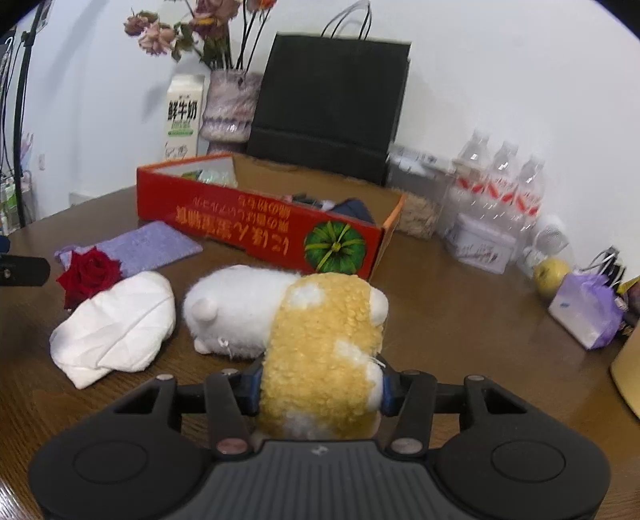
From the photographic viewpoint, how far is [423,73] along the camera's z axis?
0.44 metres

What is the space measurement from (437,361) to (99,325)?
0.847ft

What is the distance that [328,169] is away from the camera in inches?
18.72

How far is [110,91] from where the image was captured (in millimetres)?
638

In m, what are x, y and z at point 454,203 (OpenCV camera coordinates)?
(0.238, -0.152, 0.478)

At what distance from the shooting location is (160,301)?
0.633 feet

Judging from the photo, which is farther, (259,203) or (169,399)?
(259,203)

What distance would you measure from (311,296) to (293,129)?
1.436 ft

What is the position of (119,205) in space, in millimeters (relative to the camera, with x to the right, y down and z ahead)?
(-330, -134, 391)

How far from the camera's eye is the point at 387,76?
1.216ft

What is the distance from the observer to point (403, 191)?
1.557 feet

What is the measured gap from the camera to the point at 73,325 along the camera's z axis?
153mm

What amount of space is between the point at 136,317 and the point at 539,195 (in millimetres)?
630

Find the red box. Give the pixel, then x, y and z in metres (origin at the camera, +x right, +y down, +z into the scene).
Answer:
(259,224), at (-0.061, -0.064, 0.290)

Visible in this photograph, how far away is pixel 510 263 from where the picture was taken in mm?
503

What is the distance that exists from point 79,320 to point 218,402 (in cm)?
16.4

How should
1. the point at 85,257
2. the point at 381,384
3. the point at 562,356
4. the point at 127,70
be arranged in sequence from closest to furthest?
the point at 381,384 < the point at 85,257 < the point at 562,356 < the point at 127,70

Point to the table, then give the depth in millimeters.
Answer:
(460,319), 290 millimeters

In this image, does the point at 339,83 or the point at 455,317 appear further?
the point at 339,83
